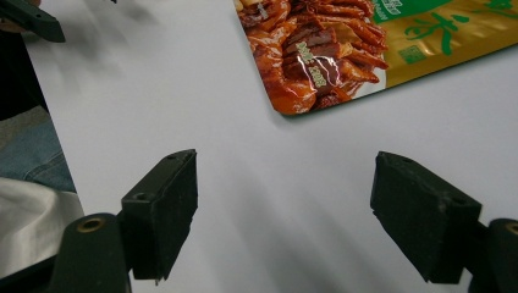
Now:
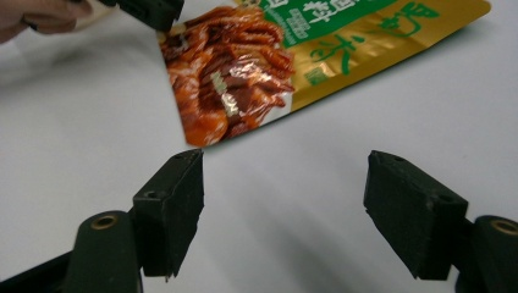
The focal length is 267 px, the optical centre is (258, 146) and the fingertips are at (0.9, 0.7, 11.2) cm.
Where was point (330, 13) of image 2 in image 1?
out of view
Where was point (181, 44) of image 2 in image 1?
[259, 13]
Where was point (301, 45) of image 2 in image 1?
[393, 22]
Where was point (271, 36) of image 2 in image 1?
[361, 9]
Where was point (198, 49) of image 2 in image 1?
[280, 18]
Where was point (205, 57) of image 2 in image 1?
[289, 27]
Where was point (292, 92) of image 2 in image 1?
[386, 68]
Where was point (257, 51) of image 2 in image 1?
[346, 24]
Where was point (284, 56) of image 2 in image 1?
[375, 31]
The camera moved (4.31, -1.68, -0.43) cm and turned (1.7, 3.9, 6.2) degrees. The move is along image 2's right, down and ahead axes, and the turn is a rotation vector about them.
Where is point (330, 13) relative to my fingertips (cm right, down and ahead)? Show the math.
Match in image 1: out of view, so can't triangulate
Depth ~ 22.3 cm
Right of the camera = (x - centre x) * depth / focal length = (330 - 258) * 22.3 / 267 = 6.0 cm
Down from the camera = (y - centre y) * depth / focal length = (13 - 146) * 22.3 / 267 = -11.1 cm
Offset = (right, down, depth) - fingertips = (6.0, -11.1, 22.3) - (0.9, 0.7, 11.2) = (5.1, -11.8, 11.1) cm
Between the fingers? no
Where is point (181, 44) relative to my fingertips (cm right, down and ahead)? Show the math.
Match in image 1: (259, 13)
Lens distortion: small
With the camera's turn undone = (259, 13) rotated by (-1.7, -3.9, -6.2) degrees = (227, 24)
Parallax in x = 227 - 181 = 46 px
Pixels from centre = 227 - 258 = -31 px
Depth = (focal length * move right - pixels from centre * move ahead) / parallax = (267 * 4.31 - (-31) * (-0.43)) / 46 = (1150.77 - 13.33) / 46 = 1137.44 / 46 = 24.7 cm
Right of the camera = (x - centre x) * depth / focal length = (181 - 258) * 24.7 / 267 = -7.1 cm
Down from the camera = (y - centre y) * depth / focal length = (44 - 146) * 24.7 / 267 = -9.4 cm
Offset = (right, down, depth) - fingertips = (-7.1, -9.4, 24.7) - (0.9, 0.7, 11.2) = (-8.0, -10.1, 13.5) cm
Between the fingers? no
